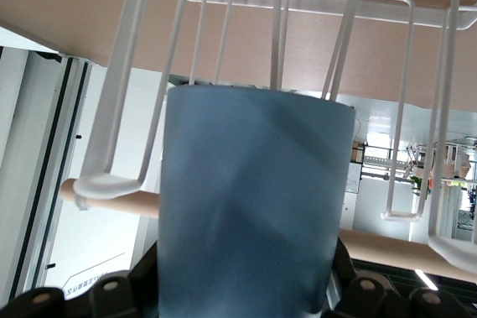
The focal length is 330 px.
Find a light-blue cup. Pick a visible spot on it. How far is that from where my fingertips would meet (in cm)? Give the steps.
Where the fingertips would meet: pixel (250, 245), depth ≈ 16.4 cm
Light-blue cup: pixel (256, 160), depth ≈ 8.9 cm
Ahead = object depth − fingertip depth = 8.9 − 16.4 = -7.5 cm
Right of the fingertips ≈ 0.6 cm
Down from the fingertips ≈ -5.2 cm
Distance = √(ahead² + right² + down²) = √((-7.5)² + 0.6² + (-5.2)²) = 9.1 cm
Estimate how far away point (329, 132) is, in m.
0.10
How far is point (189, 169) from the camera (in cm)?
9.4
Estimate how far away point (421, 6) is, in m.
0.24
